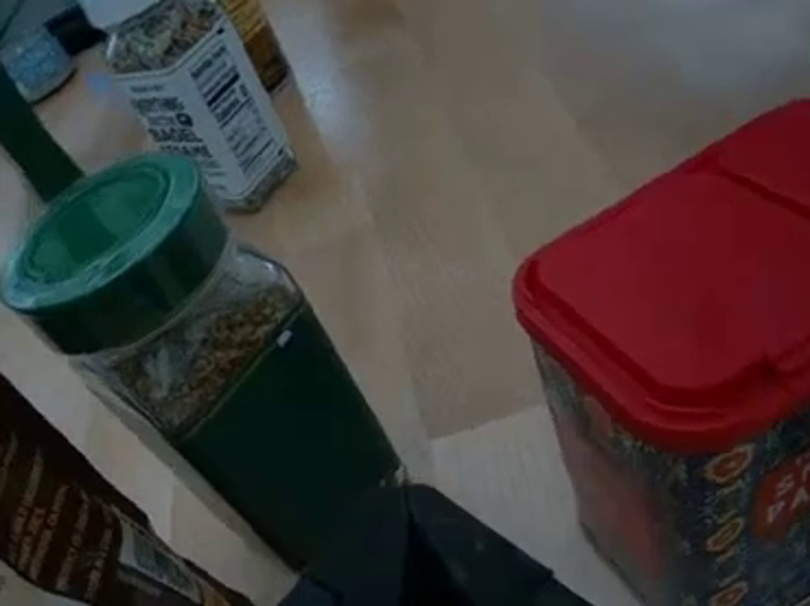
Operator: Pulling the red box at <771, 311> toward the side edge of the photo it's farthest from: left or right? Format: JSON
Robot: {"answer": "left"}
Operator: If the camera had to dodge the green-lidded jar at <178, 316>, which way should it dodge, right or left? Format: JSON
Robot: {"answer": "right"}
